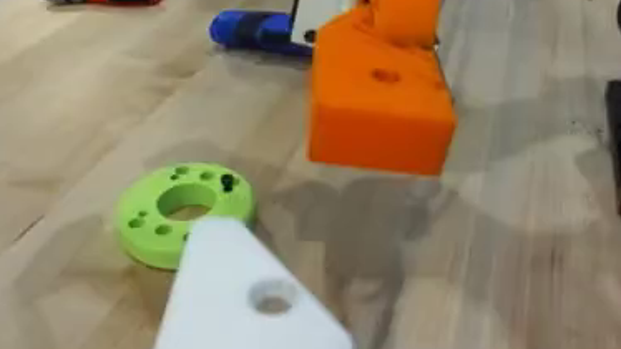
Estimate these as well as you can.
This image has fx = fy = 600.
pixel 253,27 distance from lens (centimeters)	59.9
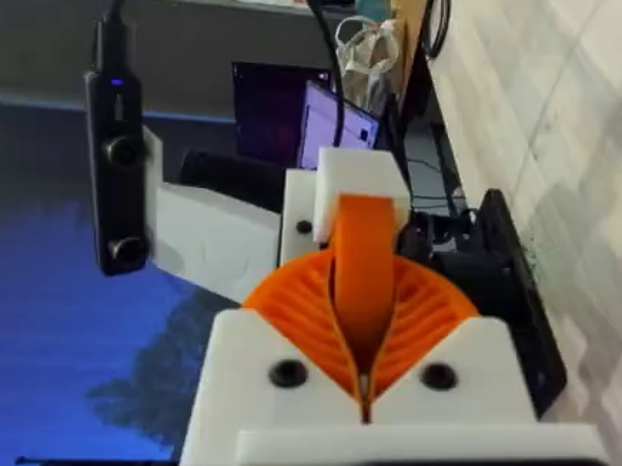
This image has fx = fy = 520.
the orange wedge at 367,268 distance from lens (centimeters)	14.0
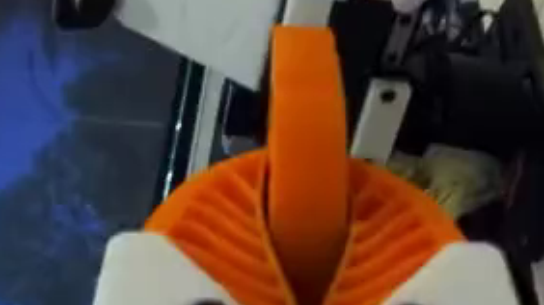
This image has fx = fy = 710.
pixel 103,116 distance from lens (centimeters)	247.2
